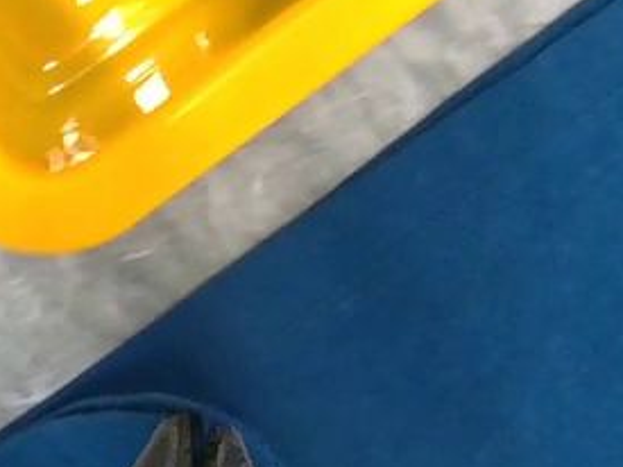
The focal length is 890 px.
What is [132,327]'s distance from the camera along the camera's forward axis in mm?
194

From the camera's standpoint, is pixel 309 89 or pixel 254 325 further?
pixel 254 325

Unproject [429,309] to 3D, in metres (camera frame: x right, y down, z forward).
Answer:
(0.028, 0.019, 0.215)

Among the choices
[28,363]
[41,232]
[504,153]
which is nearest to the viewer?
[41,232]

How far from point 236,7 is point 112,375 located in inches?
3.24

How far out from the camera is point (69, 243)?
12.5 centimetres

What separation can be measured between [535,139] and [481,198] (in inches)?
0.72

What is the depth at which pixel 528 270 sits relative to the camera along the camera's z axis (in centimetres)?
22.1

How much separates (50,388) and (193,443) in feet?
0.237

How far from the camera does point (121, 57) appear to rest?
17.9 centimetres

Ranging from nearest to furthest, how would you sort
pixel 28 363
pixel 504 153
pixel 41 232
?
1. pixel 41 232
2. pixel 28 363
3. pixel 504 153

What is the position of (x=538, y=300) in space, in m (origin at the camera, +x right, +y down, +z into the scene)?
(0.056, 0.017, 0.224)

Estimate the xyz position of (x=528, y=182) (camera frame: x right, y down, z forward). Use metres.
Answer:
(0.051, -0.011, 0.216)

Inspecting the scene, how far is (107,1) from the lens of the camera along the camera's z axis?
17.6 centimetres

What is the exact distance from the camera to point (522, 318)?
0.734ft

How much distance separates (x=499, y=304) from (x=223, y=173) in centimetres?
7.7

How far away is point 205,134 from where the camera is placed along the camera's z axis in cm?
12.7

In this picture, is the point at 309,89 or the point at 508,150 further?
the point at 508,150

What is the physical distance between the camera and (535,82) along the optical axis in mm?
211

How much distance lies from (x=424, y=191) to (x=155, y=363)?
0.239 ft

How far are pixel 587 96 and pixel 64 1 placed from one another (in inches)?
4.72

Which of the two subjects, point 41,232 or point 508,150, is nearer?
point 41,232

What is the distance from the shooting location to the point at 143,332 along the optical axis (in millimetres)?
194
